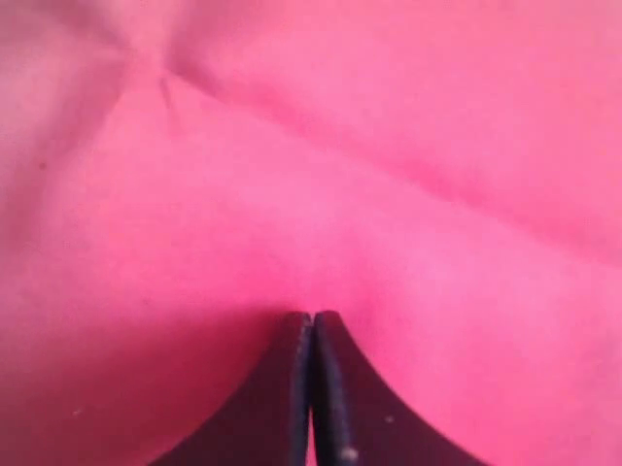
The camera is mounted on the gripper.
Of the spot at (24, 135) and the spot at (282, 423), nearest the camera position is the spot at (282, 423).
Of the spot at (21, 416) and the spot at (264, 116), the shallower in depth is the spot at (21, 416).
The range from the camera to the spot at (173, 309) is 10.9 cm.
